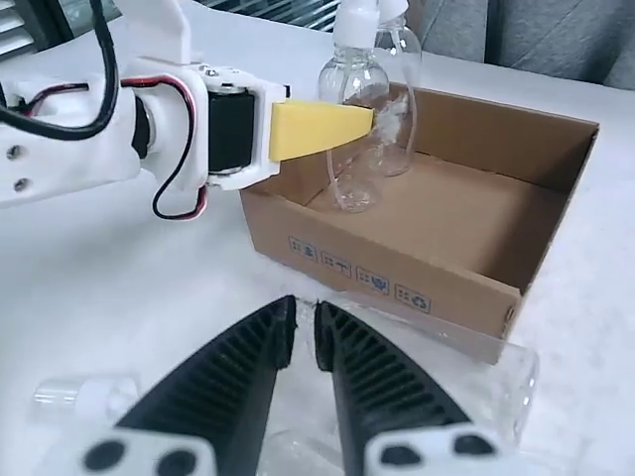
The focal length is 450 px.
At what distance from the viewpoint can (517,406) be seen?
194 mm

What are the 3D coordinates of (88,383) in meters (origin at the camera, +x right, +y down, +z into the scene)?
(-0.114, 0.069, 0.215)

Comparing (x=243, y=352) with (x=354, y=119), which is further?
(x=354, y=119)

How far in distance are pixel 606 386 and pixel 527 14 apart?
0.346m

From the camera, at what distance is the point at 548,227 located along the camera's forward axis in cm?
26.7

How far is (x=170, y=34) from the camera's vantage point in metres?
0.161

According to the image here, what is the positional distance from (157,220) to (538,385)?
0.240m

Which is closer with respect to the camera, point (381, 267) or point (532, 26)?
point (381, 267)

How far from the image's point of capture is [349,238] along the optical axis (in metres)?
0.199

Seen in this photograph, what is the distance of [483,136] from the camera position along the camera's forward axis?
0.982 ft

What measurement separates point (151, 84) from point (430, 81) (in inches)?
13.09

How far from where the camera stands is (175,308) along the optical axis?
241mm

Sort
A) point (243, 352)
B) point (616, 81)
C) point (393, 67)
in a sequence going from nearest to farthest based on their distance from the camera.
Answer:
point (243, 352)
point (393, 67)
point (616, 81)

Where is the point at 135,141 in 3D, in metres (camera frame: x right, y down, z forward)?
(-0.069, -0.035, 0.160)

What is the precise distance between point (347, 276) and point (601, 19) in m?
0.348

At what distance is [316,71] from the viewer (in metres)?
0.462

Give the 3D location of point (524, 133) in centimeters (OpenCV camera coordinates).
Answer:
(12.2, -6.5, 28.0)

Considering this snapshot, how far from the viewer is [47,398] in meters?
0.212

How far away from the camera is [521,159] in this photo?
29.2 centimetres

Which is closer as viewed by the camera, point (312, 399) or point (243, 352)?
point (243, 352)

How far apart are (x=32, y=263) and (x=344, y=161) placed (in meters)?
0.202

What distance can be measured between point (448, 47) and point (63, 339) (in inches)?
17.09

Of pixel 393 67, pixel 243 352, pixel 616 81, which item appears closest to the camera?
pixel 243 352
